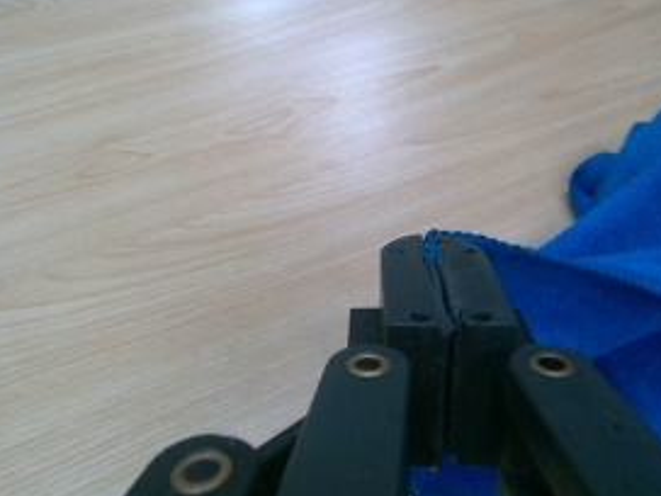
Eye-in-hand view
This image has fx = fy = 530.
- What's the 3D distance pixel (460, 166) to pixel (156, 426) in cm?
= 17.3
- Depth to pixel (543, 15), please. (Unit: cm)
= 35.5
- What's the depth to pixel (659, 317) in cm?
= 14.2
